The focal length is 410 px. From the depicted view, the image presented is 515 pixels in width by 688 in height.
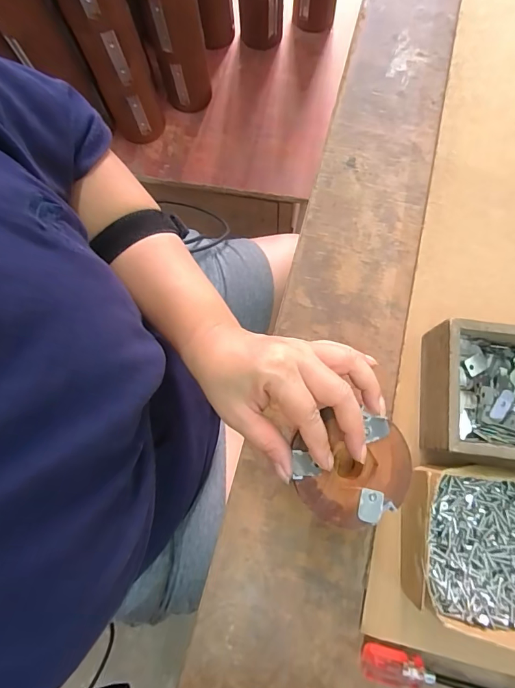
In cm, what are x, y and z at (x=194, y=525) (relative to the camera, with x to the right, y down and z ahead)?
(-5.9, 17.2, 40.0)

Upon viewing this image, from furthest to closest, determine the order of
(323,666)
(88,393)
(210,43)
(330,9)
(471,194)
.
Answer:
(210,43)
(330,9)
(471,194)
(323,666)
(88,393)

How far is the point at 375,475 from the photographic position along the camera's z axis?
270 millimetres

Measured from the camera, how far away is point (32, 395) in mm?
169

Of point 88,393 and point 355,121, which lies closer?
point 88,393

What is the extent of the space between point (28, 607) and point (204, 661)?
0.222m

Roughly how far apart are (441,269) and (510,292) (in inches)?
2.59

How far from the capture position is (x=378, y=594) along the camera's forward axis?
0.331 meters

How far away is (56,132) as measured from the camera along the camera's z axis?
0.829 feet

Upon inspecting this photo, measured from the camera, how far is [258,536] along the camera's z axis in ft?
1.165

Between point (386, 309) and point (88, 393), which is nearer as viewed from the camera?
point (88, 393)

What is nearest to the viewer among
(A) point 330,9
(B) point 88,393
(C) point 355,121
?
(B) point 88,393

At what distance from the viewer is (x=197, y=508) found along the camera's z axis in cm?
40.3

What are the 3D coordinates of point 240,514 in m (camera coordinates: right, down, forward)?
(-0.013, 0.145, 0.359)

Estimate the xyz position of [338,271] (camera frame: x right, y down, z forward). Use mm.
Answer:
(82, -73, 398)

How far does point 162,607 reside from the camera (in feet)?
1.339

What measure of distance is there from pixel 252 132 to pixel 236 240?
0.925 feet

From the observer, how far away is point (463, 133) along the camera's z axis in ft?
1.325

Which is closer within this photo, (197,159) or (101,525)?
(101,525)

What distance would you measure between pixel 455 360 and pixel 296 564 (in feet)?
0.698

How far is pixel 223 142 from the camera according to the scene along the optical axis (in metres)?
0.689

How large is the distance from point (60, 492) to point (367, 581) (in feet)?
0.875

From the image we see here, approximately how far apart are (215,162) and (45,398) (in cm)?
60.9
